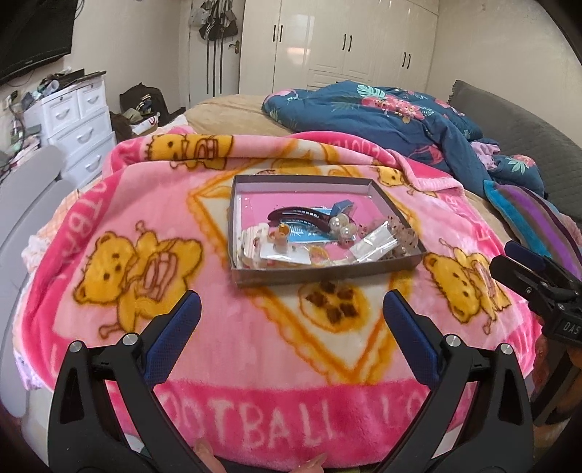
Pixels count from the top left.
1. Estimate the distance from the camera to the spot at (415, 94).
960 mm.
2. In this picture, how far from the camera is the spot at (252, 231)?
319 mm.
3. the spot at (264, 187) vs the spot at (133, 329), which is further away
The spot at (264, 187).
4. How far apart, point to point, are the spot at (264, 187) and the spot at (406, 328)?
396 mm.
5. Let me know the depth of the spot at (406, 328).
82 mm.
6. please estimate depth for the spot at (232, 276)
268 mm.
7. Distance, the spot at (133, 329) to the spot at (232, 276)?
150 mm.
8. Find the distance between the spot at (415, 94) and the spot at (252, 231).
1276 mm.
